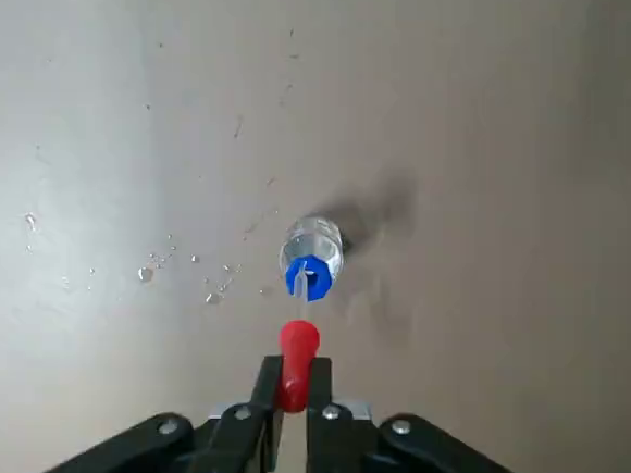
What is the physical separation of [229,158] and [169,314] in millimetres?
180

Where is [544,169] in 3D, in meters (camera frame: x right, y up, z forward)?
(0.220, 0.065, 0.398)

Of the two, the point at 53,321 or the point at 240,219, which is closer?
the point at 240,219

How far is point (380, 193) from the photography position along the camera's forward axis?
0.41 metres

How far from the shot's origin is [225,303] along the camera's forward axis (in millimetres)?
444

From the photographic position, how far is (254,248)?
0.43 metres

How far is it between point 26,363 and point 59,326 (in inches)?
2.49

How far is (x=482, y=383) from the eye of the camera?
467 millimetres

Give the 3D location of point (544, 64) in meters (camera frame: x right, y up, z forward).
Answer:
(0.207, 0.155, 0.371)

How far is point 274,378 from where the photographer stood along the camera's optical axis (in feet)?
0.44

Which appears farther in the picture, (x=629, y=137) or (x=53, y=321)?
(x=53, y=321)

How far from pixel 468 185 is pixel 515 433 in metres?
0.30

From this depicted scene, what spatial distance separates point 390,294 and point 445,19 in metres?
0.26

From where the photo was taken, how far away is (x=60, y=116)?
1.287 ft

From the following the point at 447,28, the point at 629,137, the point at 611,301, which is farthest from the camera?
the point at 611,301

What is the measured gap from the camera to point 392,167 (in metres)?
0.40

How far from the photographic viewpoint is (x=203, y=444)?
0.10 m
